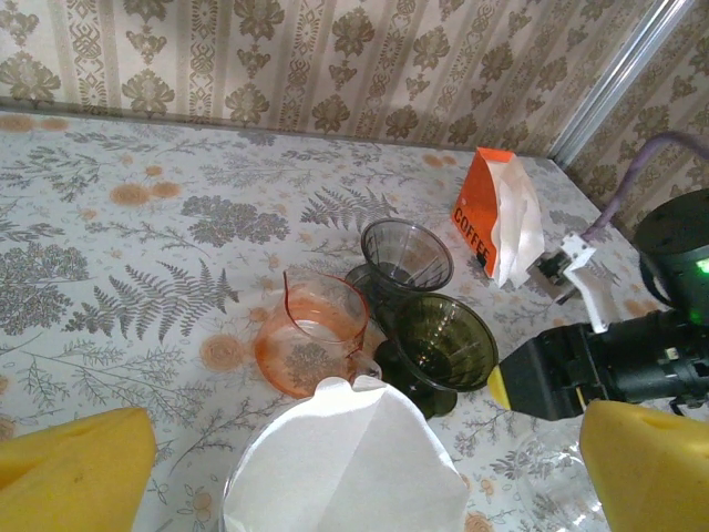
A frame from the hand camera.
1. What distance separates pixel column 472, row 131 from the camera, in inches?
34.3 in
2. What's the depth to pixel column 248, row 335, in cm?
43.1 cm
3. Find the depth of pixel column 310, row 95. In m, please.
0.702 m
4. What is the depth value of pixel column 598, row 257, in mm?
735 mm
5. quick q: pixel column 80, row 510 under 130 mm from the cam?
yep
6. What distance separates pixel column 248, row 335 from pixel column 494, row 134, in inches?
27.6 in
